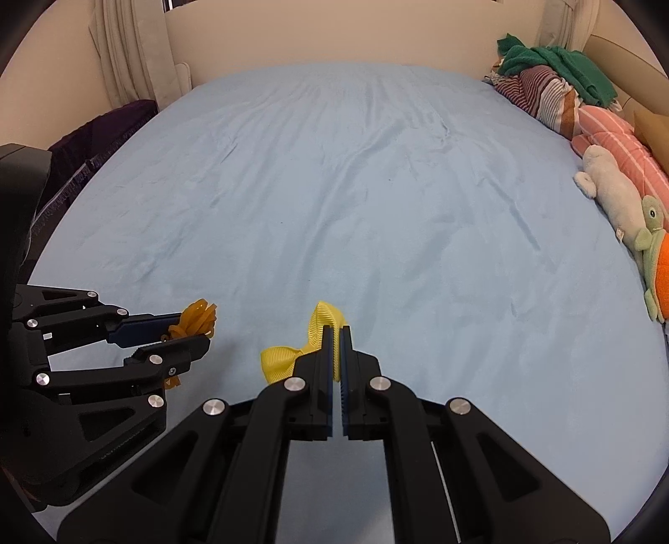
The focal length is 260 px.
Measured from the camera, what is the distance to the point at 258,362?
195mm

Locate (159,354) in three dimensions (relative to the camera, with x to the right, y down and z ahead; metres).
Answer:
(-0.088, 0.042, 0.103)

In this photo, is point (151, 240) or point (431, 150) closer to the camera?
point (151, 240)

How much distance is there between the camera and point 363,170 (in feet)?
1.077

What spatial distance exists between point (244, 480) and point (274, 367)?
86 mm

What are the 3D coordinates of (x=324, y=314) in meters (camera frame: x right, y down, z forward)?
(-0.005, 0.022, 0.125)

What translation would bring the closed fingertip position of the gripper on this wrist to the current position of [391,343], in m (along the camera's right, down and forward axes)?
(0.046, 0.024, 0.073)

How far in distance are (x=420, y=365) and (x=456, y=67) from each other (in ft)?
4.177

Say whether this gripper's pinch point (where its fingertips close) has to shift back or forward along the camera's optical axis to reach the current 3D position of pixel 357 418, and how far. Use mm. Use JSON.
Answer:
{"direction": "back", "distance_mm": 62}

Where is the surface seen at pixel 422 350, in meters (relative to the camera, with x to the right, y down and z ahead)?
(0.072, 0.067, 0.197)

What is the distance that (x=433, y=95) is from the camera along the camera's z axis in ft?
1.823

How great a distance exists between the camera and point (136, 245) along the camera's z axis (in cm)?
27.4

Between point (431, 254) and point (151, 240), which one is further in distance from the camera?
point (151, 240)

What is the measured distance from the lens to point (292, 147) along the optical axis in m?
0.372

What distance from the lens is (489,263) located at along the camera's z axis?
243mm

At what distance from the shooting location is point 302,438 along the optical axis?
67 mm

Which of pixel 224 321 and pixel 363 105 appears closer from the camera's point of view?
pixel 224 321

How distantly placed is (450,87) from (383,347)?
2.856ft

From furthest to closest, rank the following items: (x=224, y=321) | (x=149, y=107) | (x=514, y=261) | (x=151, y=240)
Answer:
(x=149, y=107) > (x=151, y=240) > (x=514, y=261) > (x=224, y=321)

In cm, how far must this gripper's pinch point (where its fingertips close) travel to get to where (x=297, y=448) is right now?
10.3

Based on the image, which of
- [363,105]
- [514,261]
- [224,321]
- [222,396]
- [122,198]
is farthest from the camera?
[363,105]

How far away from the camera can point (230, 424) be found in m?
0.063

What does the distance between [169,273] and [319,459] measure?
23.7cm

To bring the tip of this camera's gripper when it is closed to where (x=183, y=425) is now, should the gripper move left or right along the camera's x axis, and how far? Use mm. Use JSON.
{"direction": "left", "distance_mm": 45}

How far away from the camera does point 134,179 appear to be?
376 millimetres

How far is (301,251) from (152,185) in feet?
1.078

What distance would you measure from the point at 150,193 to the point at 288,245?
0.960 feet
